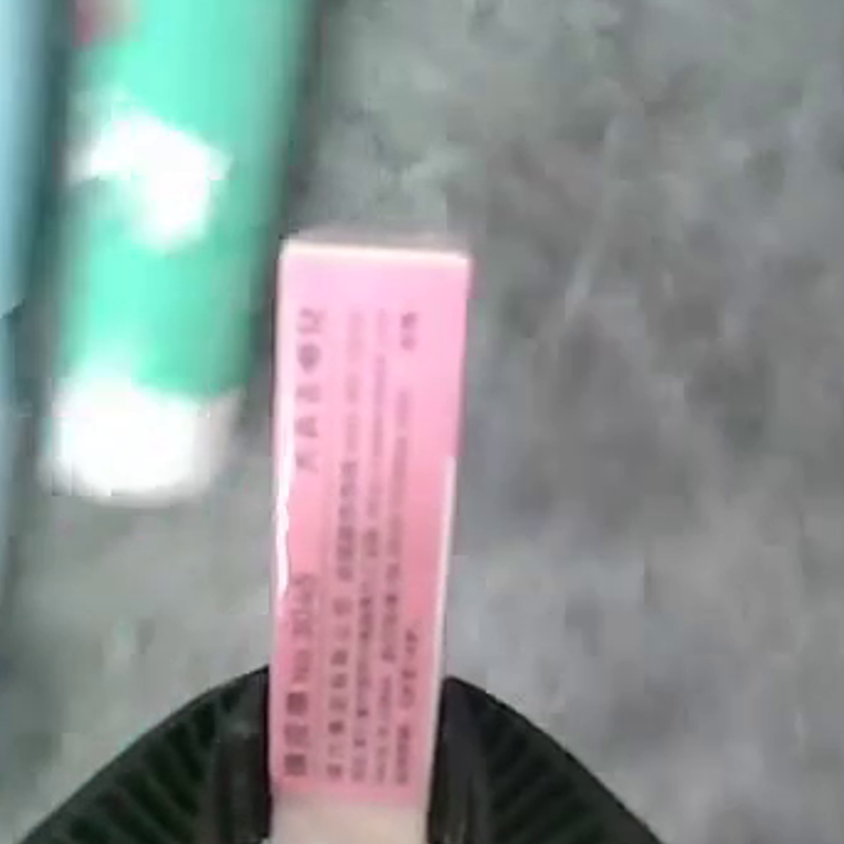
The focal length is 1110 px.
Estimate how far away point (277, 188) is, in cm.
13.1
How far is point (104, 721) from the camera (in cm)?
16.4
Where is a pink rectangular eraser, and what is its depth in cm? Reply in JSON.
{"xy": [364, 484], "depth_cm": 10.4}
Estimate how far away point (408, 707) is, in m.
0.114
